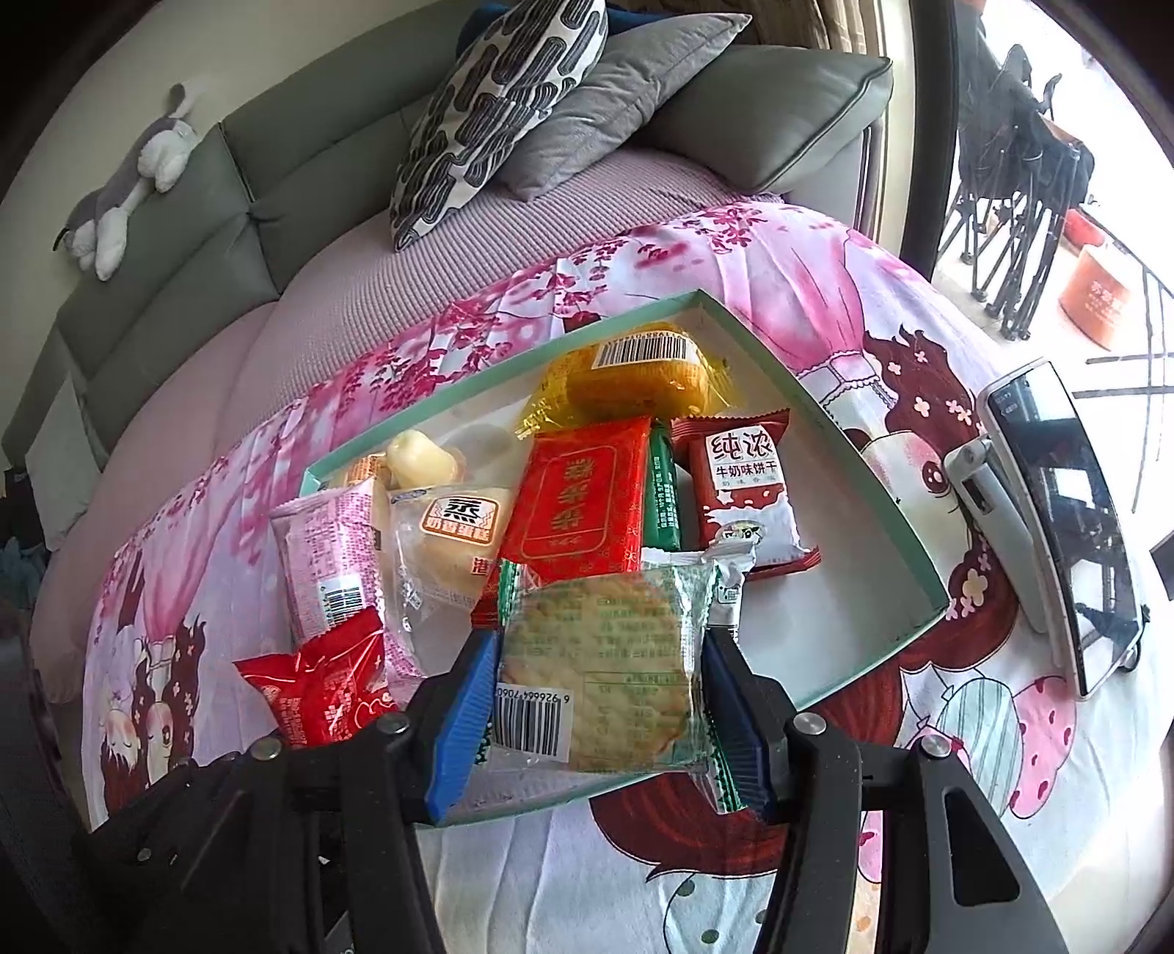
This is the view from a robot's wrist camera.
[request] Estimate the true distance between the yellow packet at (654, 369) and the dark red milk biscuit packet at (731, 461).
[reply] Approx. 5.6 cm
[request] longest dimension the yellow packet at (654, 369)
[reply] Approx. 9.5 cm
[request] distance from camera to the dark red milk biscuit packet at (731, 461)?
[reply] Approx. 19.2 cm
